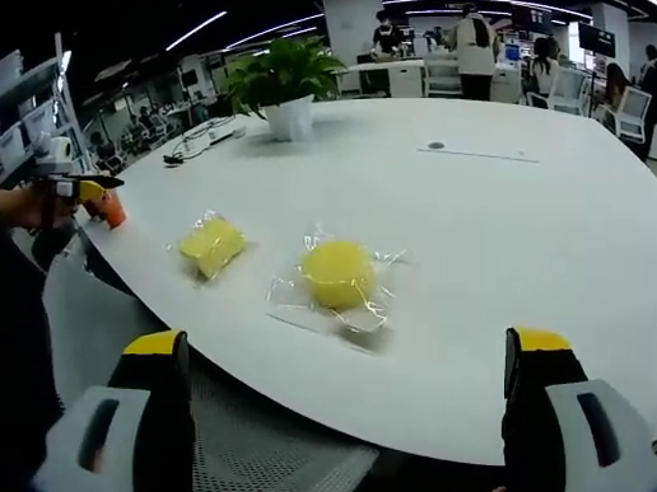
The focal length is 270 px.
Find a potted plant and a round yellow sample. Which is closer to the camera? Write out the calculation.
Potted plant: pixel (278, 82), depth ≈ 68.4 cm
Round yellow sample: pixel (338, 271), depth ≈ 28.4 cm
Comparison: 28.4 < 68.4
Closer to the camera: round yellow sample
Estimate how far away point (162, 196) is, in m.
0.672
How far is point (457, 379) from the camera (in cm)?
19.6
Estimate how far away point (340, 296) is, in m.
0.278
